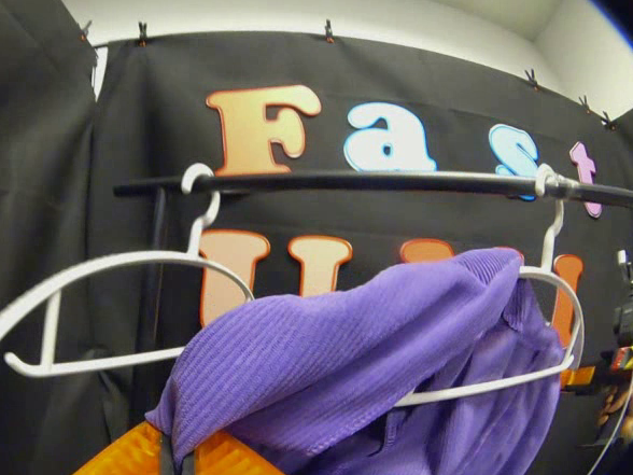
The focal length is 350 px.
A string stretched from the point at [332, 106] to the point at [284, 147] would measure 180 millimetres.
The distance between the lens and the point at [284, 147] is 750 millimetres.
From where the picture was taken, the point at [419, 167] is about 771 millimetres away.
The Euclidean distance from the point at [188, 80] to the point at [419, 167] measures 621 millimetres.
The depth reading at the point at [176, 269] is 718 millimetres.
